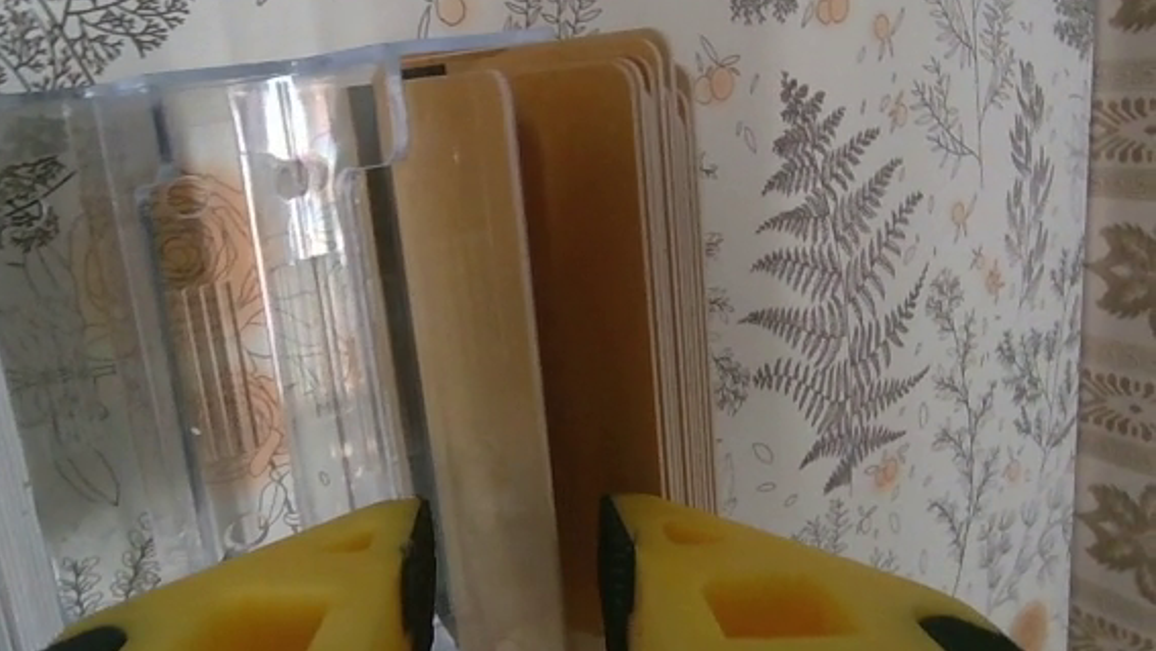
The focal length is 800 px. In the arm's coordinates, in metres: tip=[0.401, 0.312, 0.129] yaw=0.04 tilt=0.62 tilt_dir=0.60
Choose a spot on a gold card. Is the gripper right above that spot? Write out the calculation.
Gold card: pixel (471, 413)
Where the gripper would land: (455, 482)
Offset right in the image ≈ 0.001 m
Offset up in the image ≈ 0.010 m
Image right, in the arm's axes = (cos(yaw), sin(yaw)) = (cos(0.04), sin(0.04)) = (0.999, 0.040)
Image up, in the arm's axes = (-sin(yaw), cos(yaw)) = (-0.040, 0.999)
Move = offset right × image right + offset up × image up = 0.001 × (0.999, 0.040) + 0.010 × (-0.040, 0.999) = (0.001, 0.010) m
New position = tip + move = (0.401, 0.312) + (0.001, 0.010) = (0.402, 0.322) m
Length of the move = √(0.001² + 0.010²) = 0.010 m
Lined up (within 0.02 m)? 0.010 < 0.02, so yes
